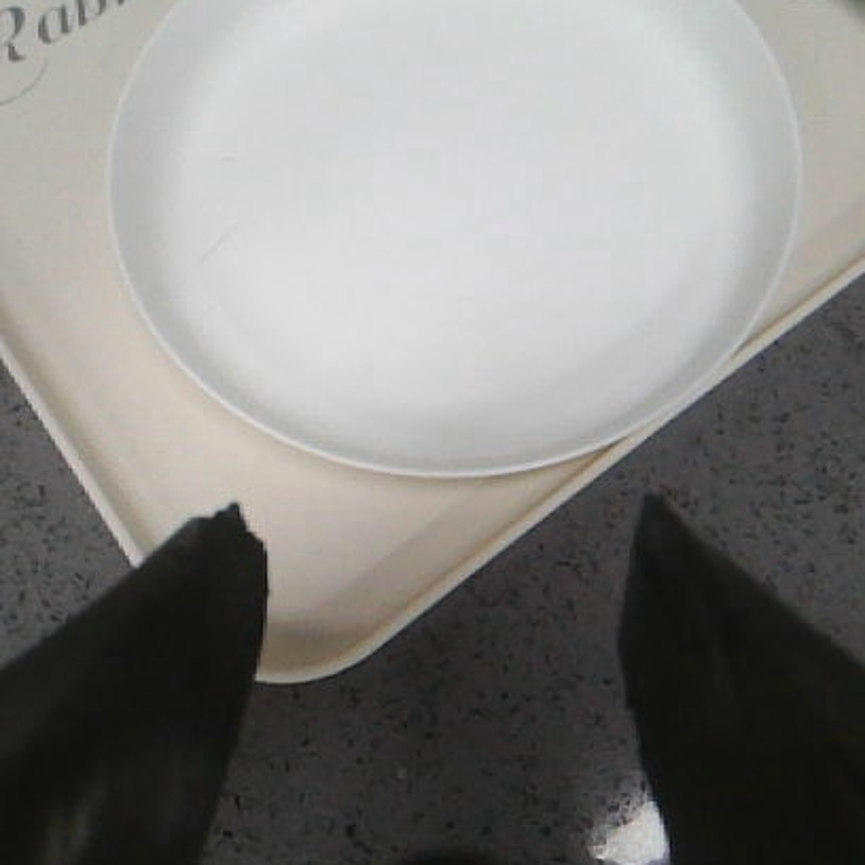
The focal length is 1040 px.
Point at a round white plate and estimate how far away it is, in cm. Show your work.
Position in the image: (456, 149)
Edge pixels: (111, 184), (796, 184)
Span in pixels = 796 − 111 = 685 px
True span ≈ 18.2 cm
Depth = focal length × true span ÷ span in pixels = 1040 × 18.2 ÷ 685 = 27.6 cm
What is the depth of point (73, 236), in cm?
29.3
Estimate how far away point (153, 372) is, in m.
0.28
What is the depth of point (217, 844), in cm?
23.1
